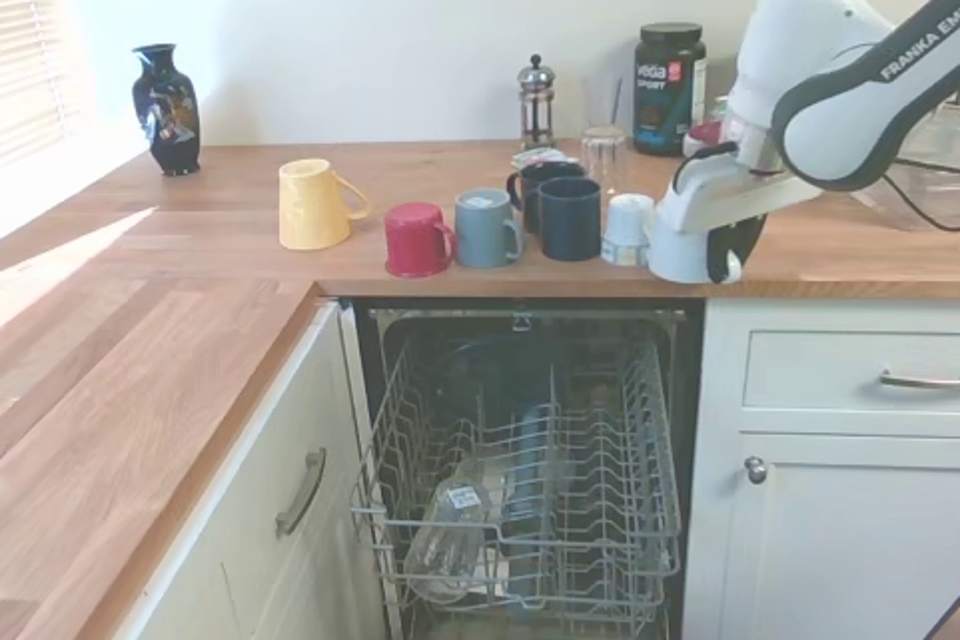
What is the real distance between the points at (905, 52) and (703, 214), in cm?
28.7
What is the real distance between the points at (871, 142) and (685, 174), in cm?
17.9
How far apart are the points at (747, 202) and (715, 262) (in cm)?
9.5
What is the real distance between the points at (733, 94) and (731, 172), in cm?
7.6
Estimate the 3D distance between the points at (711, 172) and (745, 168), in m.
0.040
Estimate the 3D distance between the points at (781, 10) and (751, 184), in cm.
18.8
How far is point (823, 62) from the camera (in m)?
0.592
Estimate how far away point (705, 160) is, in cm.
78.7
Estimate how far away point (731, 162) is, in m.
0.797
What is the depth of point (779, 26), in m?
0.703
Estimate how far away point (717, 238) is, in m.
0.872
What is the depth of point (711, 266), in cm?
90.7
